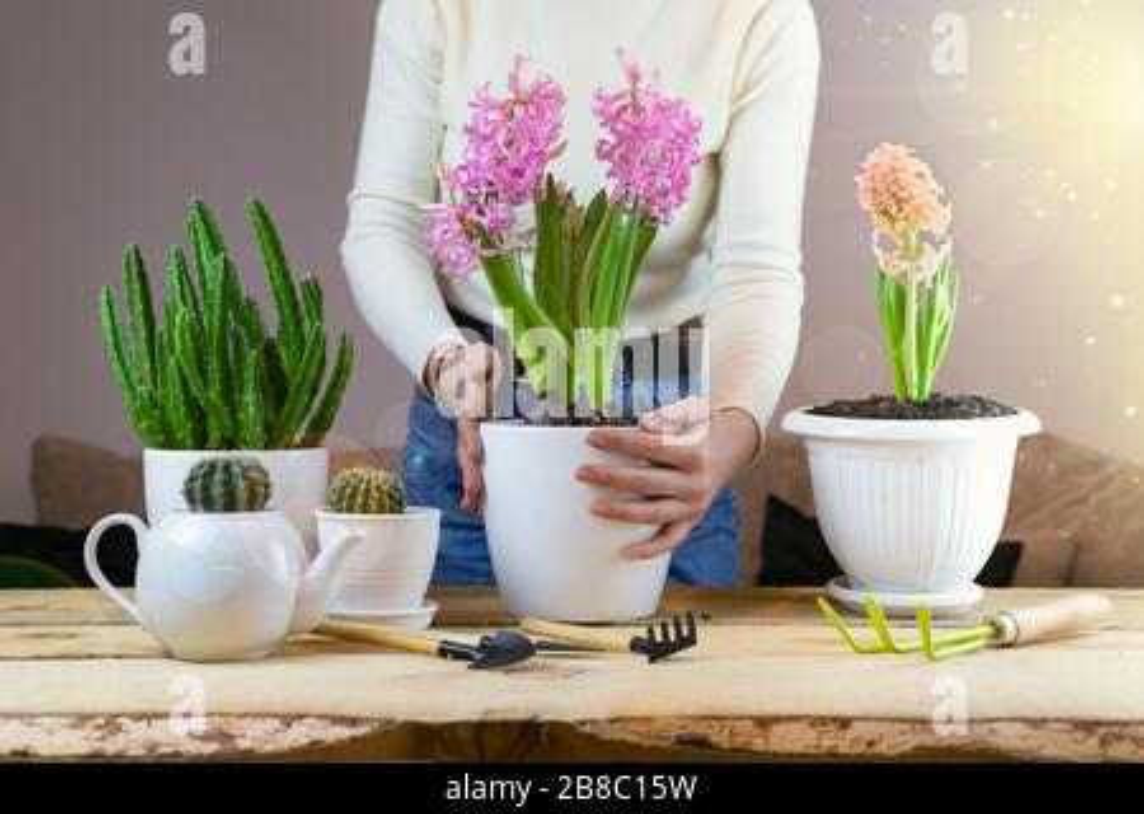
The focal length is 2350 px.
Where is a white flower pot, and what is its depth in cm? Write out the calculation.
Pixel: (911, 502)
Opposite edges: (814, 492), (1005, 512)
Apparent size = sqrt((1005 - 814)**2 + (512 - 492)**2) = 192 px
Physical size ~ 16.6 cm
Depth = focal length * physical size / apparent size = 2350 * 16.6 / 192 = 203.2 cm
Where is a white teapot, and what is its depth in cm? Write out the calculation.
Pixel: (224, 581)
Opposite edges: (87, 571), (339, 586)
Apparent size = sqrt((339 - 87)**2 + (586 - 571)**2) = 252 px
Physical size ~ 19.0 cm
Depth = focal length * physical size / apparent size = 2350 * 19.0 / 252 = 177.2 cm
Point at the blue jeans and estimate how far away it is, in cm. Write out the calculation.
Pixel: (471, 530)
Opposite edges: (405, 479), (738, 563)
Apparent size = sqrt((738 - 405)**2 + (563 - 479)**2) = 343 px
Physical size ~ 35.9 cm
Depth = focal length * physical size / apparent size = 2350 * 35.9 / 343 = 246.0 cm
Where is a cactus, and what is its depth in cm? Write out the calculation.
Pixel: (222, 349)
Opposite edges: (105, 286), (334, 418)
Apparent size = sqrt((334 - 105)**2 + (418 - 286)**2) = 264 px
Physical size ~ 22.6 cm
Depth = focal length * physical size / apparent size = 2350 * 22.6 / 264 = 201.2 cm
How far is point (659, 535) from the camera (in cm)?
199.3
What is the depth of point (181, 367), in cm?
198.9
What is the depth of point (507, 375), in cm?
213.9
